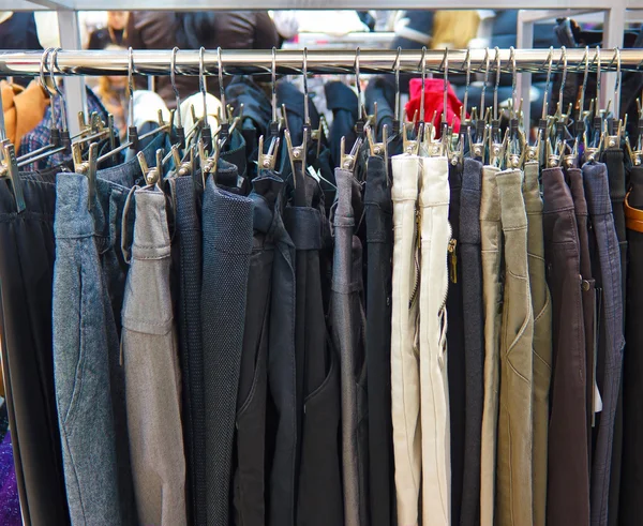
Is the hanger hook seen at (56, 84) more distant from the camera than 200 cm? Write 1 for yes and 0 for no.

0

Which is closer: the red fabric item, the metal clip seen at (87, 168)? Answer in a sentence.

The closer one is the metal clip.

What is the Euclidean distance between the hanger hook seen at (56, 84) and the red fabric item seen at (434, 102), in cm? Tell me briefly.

Looks like 59.4 cm.

